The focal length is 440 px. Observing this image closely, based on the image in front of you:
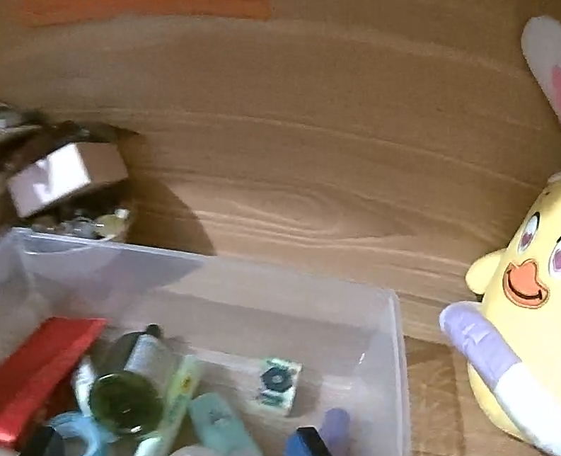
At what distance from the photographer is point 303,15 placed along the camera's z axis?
28.6 cm

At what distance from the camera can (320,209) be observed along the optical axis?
354mm

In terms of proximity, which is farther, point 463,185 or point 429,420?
point 463,185

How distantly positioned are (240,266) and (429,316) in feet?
0.630

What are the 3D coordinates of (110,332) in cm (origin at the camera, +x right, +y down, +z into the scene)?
(-12.1, 7.3, 28.7)

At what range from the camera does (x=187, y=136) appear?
1.123 feet

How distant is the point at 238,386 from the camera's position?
0.873 feet

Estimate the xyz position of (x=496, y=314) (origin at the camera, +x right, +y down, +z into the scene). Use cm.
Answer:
(13.8, 4.5, 24.7)

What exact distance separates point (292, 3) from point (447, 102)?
12.6cm

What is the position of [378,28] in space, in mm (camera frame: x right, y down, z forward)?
(75, -141, 282)

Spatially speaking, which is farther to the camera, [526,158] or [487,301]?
[526,158]

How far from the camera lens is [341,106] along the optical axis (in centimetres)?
31.4

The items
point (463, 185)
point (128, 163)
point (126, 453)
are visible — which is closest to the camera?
point (126, 453)

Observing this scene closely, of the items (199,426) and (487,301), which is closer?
(199,426)

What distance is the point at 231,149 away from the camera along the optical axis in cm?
34.2

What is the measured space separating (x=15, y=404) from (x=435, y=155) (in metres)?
0.328

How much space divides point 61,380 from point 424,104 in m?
0.306

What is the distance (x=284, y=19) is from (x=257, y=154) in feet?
0.358

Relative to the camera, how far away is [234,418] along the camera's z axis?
0.741 feet

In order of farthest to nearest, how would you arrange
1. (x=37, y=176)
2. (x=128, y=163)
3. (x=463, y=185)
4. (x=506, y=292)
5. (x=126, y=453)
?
1. (x=128, y=163)
2. (x=463, y=185)
3. (x=37, y=176)
4. (x=506, y=292)
5. (x=126, y=453)

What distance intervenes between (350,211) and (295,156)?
0.061m

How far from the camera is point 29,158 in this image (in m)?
0.280

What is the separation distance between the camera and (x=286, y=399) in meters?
0.249
